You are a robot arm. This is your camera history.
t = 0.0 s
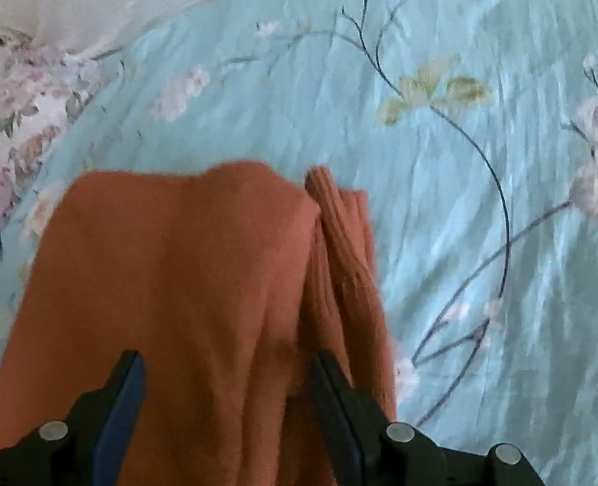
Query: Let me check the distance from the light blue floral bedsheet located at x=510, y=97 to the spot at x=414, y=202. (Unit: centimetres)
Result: roughly 9.1 cm
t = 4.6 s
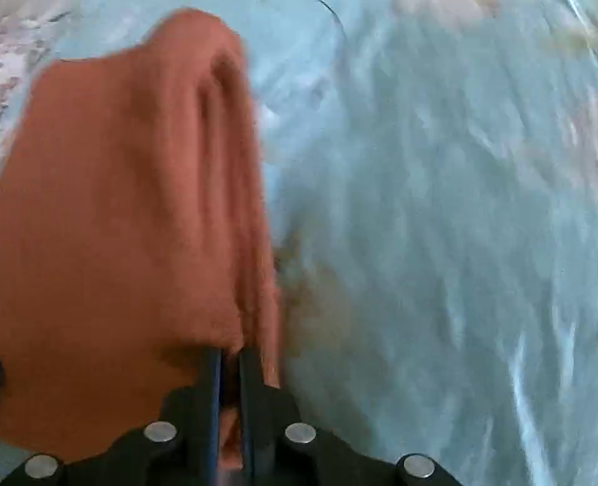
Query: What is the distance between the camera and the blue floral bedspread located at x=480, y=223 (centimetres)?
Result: roughly 11.8 cm
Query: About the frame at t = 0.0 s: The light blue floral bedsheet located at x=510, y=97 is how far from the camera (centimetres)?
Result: roughly 18.6 cm
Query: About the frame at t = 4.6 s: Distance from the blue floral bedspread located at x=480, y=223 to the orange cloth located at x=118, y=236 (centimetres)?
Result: roughly 13.8 cm
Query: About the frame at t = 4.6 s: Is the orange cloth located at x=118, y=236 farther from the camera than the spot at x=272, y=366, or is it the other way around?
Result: the orange cloth located at x=118, y=236
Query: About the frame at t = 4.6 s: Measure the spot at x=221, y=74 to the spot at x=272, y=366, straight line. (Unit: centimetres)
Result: roughly 14.7 cm
